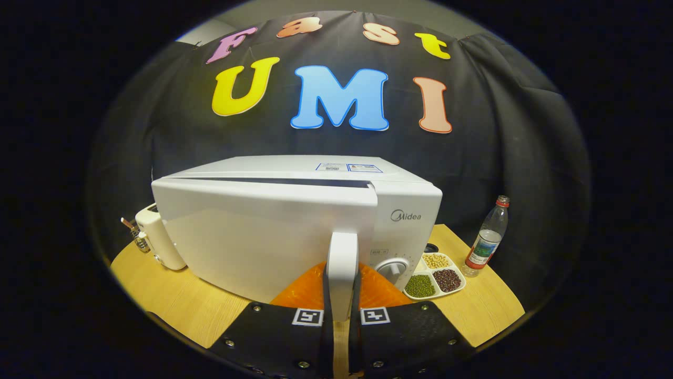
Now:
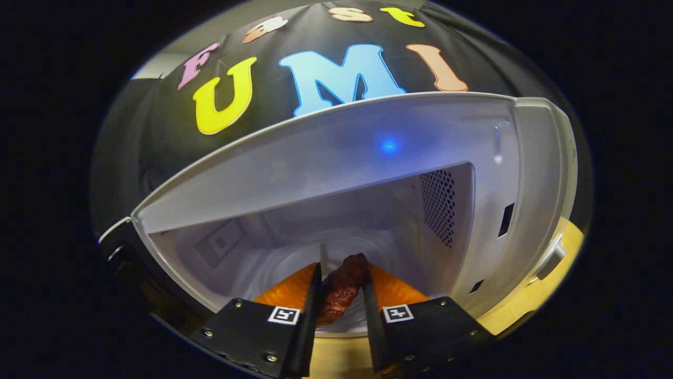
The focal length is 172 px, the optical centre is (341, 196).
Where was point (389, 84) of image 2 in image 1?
[376, 114]
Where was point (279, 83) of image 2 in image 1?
[290, 89]
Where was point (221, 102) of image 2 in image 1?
[238, 91]
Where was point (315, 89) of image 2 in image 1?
[315, 104]
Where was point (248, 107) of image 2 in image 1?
[258, 103]
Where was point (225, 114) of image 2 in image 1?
[238, 103]
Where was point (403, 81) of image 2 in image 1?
[390, 113]
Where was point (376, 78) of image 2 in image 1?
[367, 106]
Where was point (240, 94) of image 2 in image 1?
[255, 89]
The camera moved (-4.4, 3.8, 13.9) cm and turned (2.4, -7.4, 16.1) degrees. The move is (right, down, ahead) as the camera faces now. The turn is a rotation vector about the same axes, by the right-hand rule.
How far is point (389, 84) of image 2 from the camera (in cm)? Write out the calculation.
Match in image 1: (376, 114)
Lens distortion: too large to triangulate
Estimated depth ≈ 37.6 cm
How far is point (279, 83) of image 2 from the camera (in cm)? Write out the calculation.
Match in image 1: (290, 89)
Lens distortion: too large to triangulate
Estimated depth ≈ 38.3 cm
